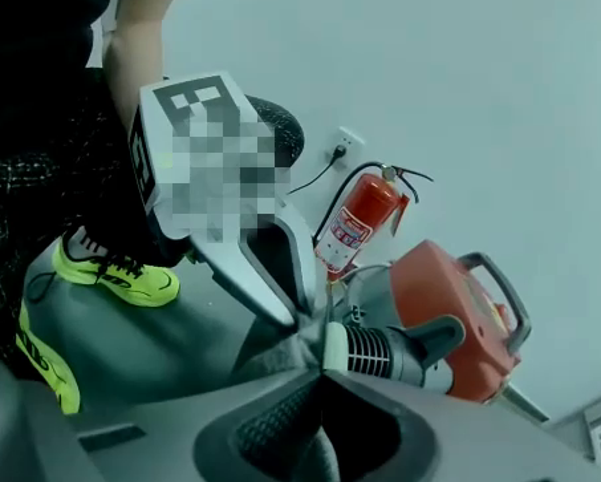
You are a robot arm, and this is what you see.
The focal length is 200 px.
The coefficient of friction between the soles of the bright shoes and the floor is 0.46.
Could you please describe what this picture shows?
The picture shows a view from a gripper in a room with a pale wall, where a person in bright yellow-green shoes is beside a second gripper-like device, with a red fire extinguisher and a red and grey machine nearby.
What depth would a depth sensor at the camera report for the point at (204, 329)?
454 mm
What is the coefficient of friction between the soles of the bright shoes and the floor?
The coefficient of friction is 0.46.
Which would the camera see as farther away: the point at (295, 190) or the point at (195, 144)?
The point at (295, 190)
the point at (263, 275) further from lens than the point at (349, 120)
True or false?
False
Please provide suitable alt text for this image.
Two gripper devices are seen near a red fire extinguisher, a red and grey machine and a person in bright shoes.
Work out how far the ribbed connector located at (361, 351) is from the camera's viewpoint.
130 mm
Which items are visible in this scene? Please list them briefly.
Grippers, fire extinguisher, red and grey machine, wall socket, plug, cable, bright shoes
